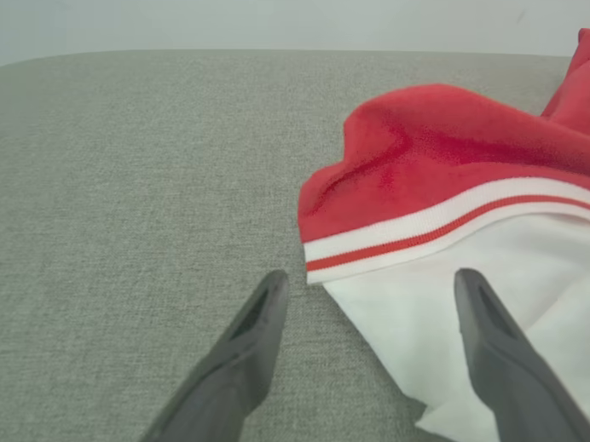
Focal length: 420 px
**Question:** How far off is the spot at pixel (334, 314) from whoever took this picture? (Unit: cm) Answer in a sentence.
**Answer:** The depth of the spot at pixel (334, 314) is 16.0 cm.

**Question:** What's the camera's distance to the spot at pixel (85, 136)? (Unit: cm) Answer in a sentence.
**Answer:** The estimated depth of the spot at pixel (85, 136) from the camera is 28.1 cm.

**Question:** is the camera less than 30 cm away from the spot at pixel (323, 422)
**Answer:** yes

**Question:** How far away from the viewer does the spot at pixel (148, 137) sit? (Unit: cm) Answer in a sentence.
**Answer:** From the viewpoint of this photo, the spot at pixel (148, 137) is 27.2 cm away.

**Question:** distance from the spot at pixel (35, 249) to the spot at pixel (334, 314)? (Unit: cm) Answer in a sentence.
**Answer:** The distance from the spot at pixel (35, 249) to the spot at pixel (334, 314) is 14.1 cm.

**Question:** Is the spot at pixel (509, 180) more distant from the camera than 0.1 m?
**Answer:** yes

